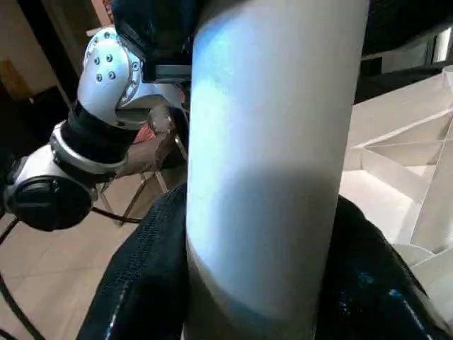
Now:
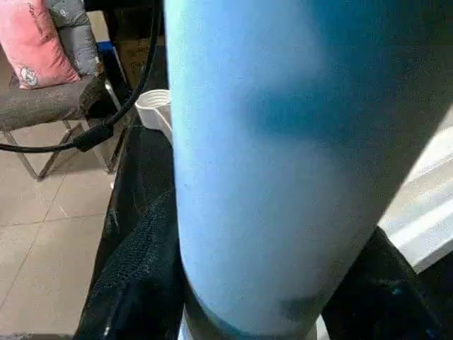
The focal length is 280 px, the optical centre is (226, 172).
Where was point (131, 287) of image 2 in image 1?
on the gripper
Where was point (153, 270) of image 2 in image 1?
on the gripper
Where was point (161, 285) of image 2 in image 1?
on the gripper
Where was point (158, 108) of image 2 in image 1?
hidden
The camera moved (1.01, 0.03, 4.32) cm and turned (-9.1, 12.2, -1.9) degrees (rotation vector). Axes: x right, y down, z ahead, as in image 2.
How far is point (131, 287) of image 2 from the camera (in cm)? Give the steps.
Match in image 1: it moves with the camera, so can't triangulate
Depth by eye ≈ 5.9 cm
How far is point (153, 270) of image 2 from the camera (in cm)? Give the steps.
Match in image 1: it moves with the camera, so can't triangulate
Depth by eye ≈ 6.4 cm
